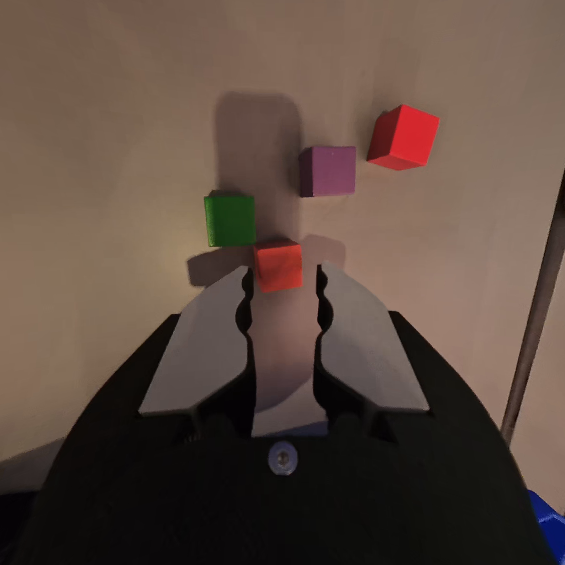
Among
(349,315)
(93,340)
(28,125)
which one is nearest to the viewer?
(349,315)

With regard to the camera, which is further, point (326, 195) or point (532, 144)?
point (532, 144)

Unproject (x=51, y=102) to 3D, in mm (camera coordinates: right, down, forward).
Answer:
(-108, -85, 120)

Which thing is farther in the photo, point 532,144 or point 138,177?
point 532,144

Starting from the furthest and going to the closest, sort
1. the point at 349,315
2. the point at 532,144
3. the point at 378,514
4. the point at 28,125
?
the point at 532,144 > the point at 28,125 > the point at 349,315 > the point at 378,514

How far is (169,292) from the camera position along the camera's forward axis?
15.7cm

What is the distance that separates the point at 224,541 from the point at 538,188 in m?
0.29

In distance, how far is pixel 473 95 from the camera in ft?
0.53

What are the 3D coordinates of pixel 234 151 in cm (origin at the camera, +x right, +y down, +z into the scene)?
(-2.7, -7.4, 14.3)

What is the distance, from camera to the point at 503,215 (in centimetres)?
19.6

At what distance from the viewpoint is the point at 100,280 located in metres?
0.15

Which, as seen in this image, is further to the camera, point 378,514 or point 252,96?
point 252,96

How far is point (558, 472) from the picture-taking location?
0.34 m

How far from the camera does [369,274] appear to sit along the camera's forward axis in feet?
0.61

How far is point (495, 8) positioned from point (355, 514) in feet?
0.85

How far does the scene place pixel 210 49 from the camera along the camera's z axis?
0.418 feet

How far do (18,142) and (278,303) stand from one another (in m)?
0.16

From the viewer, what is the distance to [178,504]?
0.146 feet

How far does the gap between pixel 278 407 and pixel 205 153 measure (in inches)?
7.30

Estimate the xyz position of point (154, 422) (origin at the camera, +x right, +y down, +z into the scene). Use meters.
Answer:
(-0.031, 0.033, 0.061)

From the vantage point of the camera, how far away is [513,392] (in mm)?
266

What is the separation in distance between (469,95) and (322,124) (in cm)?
10.4

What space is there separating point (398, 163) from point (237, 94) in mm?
99
